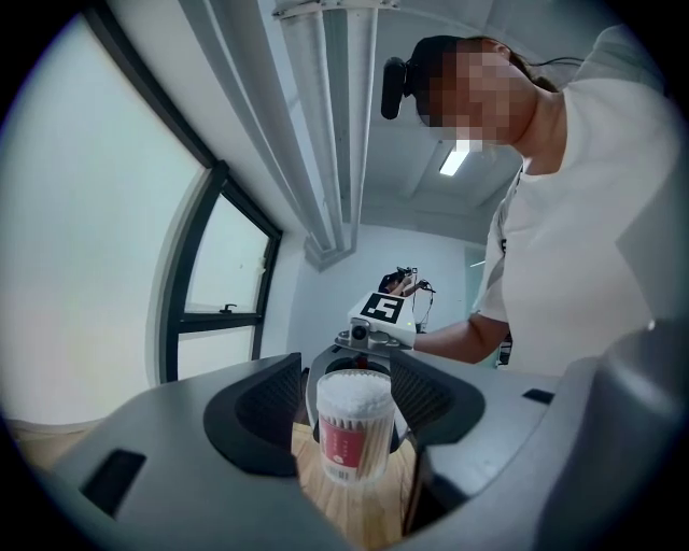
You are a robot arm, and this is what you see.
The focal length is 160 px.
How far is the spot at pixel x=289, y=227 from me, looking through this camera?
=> about 151.4 cm
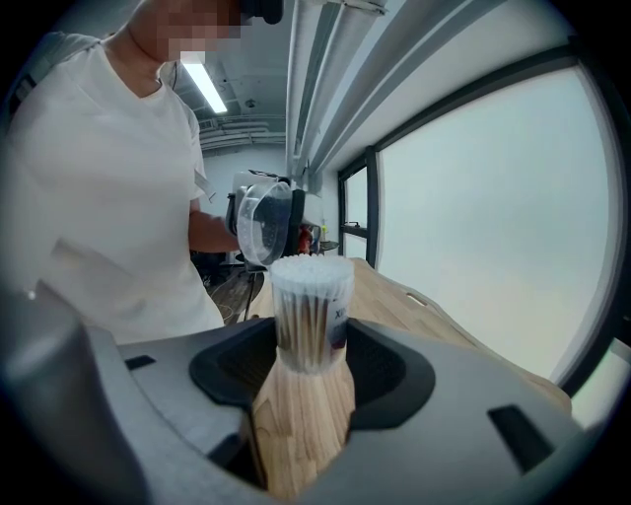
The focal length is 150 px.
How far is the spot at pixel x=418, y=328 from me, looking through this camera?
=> about 39.1 cm
